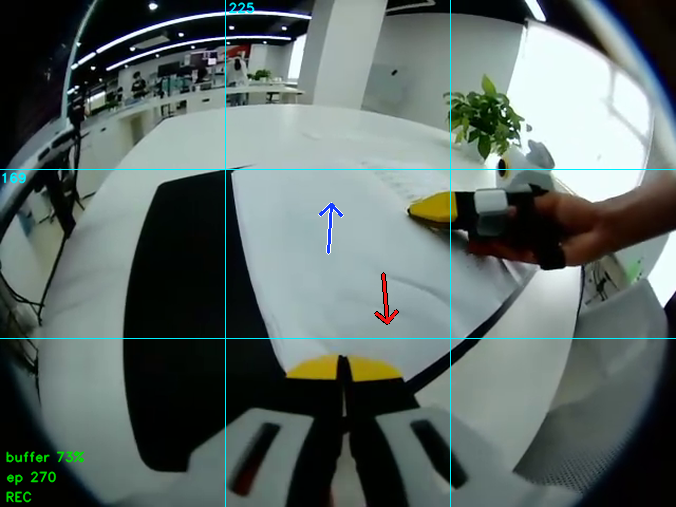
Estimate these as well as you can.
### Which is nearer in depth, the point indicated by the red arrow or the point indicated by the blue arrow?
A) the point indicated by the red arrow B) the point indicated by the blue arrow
A

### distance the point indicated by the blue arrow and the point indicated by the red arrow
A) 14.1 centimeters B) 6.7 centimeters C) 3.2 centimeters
A

